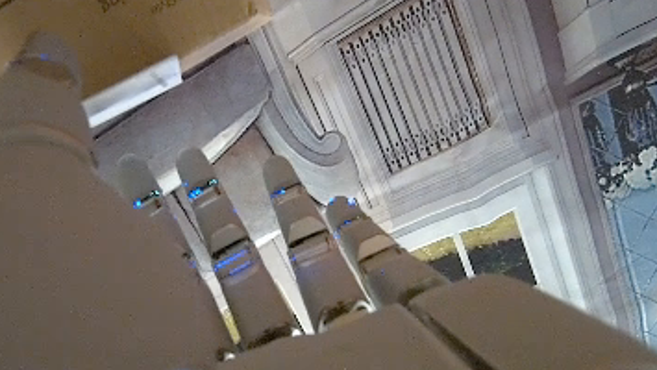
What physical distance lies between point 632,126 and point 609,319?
27.3 centimetres

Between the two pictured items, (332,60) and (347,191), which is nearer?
(332,60)

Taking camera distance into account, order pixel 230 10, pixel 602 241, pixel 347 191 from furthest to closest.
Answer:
1. pixel 602 241
2. pixel 347 191
3. pixel 230 10

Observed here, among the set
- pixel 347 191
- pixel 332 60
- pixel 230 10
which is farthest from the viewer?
pixel 347 191

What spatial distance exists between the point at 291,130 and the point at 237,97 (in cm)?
8.9

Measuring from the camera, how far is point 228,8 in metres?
0.15

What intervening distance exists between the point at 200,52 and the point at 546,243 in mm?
655

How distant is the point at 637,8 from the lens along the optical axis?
62.5 centimetres

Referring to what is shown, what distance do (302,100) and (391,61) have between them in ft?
0.40

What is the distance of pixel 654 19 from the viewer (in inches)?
24.86

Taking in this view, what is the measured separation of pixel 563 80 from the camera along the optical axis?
64.0cm

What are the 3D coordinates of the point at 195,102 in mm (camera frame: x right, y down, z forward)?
(-195, -111, 585)

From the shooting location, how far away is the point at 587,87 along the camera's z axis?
0.65 meters

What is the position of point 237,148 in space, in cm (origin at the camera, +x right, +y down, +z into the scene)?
(-13.9, -5.0, 61.4)

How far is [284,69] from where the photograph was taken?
0.59 metres

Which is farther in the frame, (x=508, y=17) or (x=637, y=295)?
(x=637, y=295)

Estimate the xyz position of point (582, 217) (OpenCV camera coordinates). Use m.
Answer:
(0.339, 0.048, 0.694)

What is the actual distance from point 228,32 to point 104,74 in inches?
2.08

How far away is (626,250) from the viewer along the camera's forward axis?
71.6 cm

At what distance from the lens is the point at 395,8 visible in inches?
22.98

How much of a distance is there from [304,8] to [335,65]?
8.0 centimetres

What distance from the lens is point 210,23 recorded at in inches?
6.09
